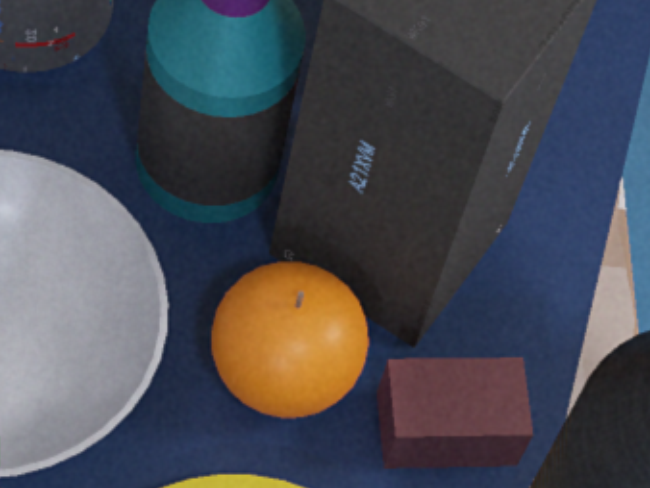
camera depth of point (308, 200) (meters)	0.89
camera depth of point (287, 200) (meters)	0.90
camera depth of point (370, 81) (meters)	0.80
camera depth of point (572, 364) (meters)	0.93
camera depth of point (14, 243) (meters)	0.92
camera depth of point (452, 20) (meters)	0.77
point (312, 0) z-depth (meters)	1.01
